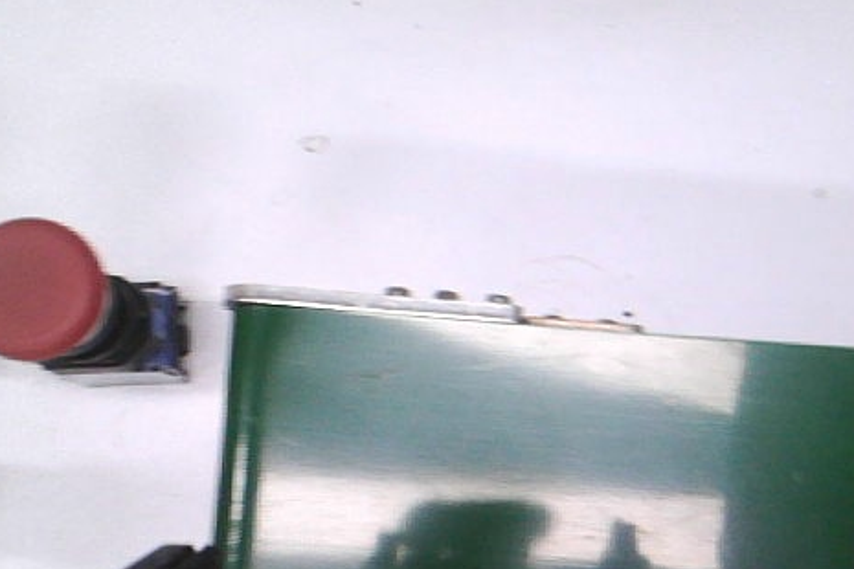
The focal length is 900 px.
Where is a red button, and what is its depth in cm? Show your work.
Location: (32, 285)
Edges: (0, 353), (63, 226)
Size in pixels = √((63 - 0)² + (353 - 226)²) = 142 px
Real size ≈ 3.6 cm
Depth = focal length × real size / size in pixels = 900 × 3.6 / 142 = 22.8 cm
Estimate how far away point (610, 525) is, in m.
0.237
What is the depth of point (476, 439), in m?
0.239
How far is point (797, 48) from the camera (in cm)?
33.2
